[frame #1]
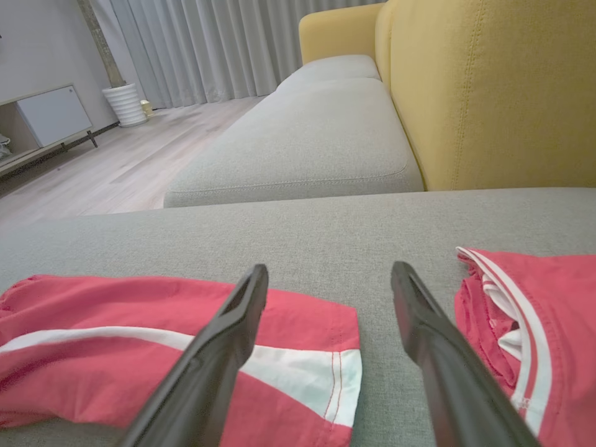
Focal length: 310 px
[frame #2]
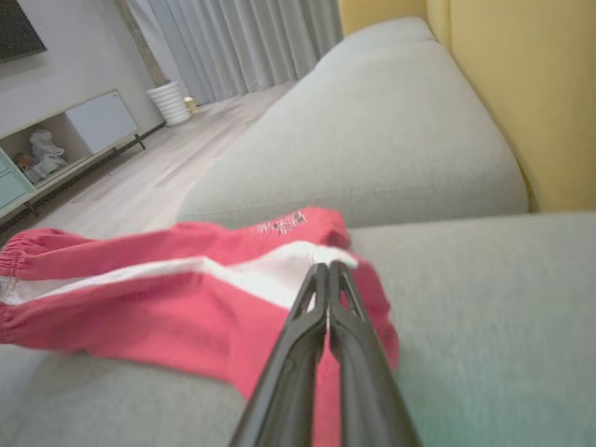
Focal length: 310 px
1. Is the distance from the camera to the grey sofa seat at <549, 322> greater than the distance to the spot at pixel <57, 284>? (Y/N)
N.
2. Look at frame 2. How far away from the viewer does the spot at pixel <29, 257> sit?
0.23 meters.
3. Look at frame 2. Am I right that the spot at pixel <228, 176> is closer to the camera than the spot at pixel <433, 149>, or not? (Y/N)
N.
